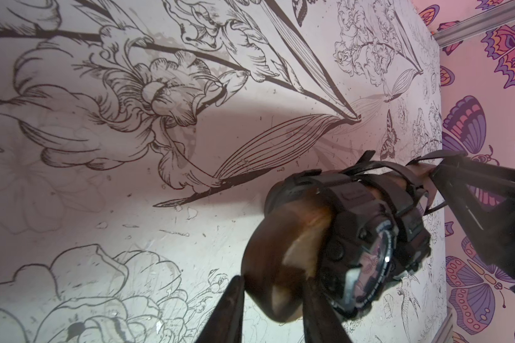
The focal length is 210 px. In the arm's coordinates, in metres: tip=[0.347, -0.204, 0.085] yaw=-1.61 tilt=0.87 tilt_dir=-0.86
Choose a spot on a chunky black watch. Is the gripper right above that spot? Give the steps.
Chunky black watch: pixel (369, 255)
Going straight down, the gripper lands at: (276, 288)
Gap right in the picture ≈ 0.031 m
Gap up in the picture ≈ 0.013 m
Picture right, in the arm's axes = (cos(yaw), sin(yaw)) = (cos(-1.61), sin(-1.61)) = (-0.039, -0.999)
Picture up, in the arm's axes = (-sin(yaw), cos(yaw)) = (0.999, -0.039)
Move = gap right · picture right + gap up · picture up = 0.031 · (-0.039, -0.999) + 0.013 · (0.999, -0.039) = (0.012, -0.031) m
Target = tip + move = (0.347, -0.204) + (0.012, -0.031) = (0.359, -0.235) m
Length of the move = √(0.012² + (-0.031)²) = 0.033 m
Lined up (within 0.02 m)? 0.033 ≥ 0.02, so no
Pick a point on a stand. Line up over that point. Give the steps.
Stand: pixel (278, 264)
Going straight down, the gripper lands at: (276, 288)
Gap right in the picture ≈ -0.009 m
Gap up in the picture ≈ 0.014 m
Picture right, in the arm's axes = (cos(yaw), sin(yaw)) = (cos(-1.61), sin(-1.61)) = (-0.039, -0.999)
Picture up, in the arm's axes = (-sin(yaw), cos(yaw)) = (0.999, -0.039)
Move = gap right · picture right + gap up · picture up = -0.009 · (-0.039, -0.999) + 0.014 · (0.999, -0.039) = (0.014, 0.008) m
Target = tip + move = (0.347, -0.204) + (0.014, 0.008) = (0.361, -0.196) m
Length of the move = √(0.014² + 0.008²) = 0.016 m
Lined up to begin with (within 0.02 m)? 0.016 < 0.02, so yes
